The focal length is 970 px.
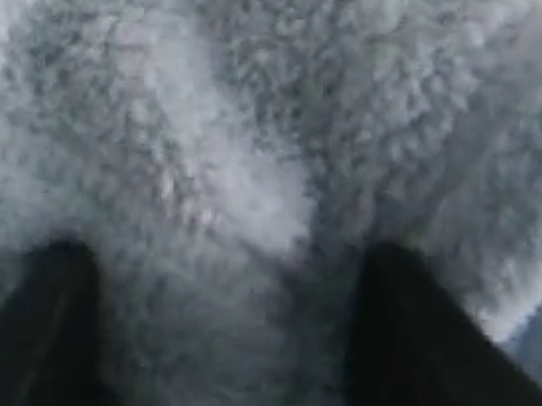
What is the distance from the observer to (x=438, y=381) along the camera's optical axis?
9.0 centimetres

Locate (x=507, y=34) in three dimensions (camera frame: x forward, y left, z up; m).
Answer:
(0.124, -0.030, 0.022)

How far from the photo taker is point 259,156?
0.12 meters

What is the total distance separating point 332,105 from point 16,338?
5.0cm

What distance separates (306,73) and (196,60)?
1.4 cm

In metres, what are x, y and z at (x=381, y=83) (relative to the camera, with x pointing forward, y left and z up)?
(0.122, -0.014, 0.015)

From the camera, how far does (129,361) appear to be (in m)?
0.12

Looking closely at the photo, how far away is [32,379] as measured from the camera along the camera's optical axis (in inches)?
3.41

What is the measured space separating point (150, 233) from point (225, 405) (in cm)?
2.3

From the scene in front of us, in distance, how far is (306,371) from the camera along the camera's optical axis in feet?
0.42

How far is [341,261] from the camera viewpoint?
0.13 metres

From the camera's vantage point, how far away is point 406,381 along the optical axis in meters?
0.10

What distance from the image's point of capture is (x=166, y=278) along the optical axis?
122 mm

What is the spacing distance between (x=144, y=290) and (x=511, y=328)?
45mm

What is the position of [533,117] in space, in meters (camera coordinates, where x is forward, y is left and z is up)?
(0.121, -0.032, 0.011)

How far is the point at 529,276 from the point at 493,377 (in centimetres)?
3.3

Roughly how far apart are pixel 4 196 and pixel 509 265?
63 millimetres

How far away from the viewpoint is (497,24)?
0.409 feet
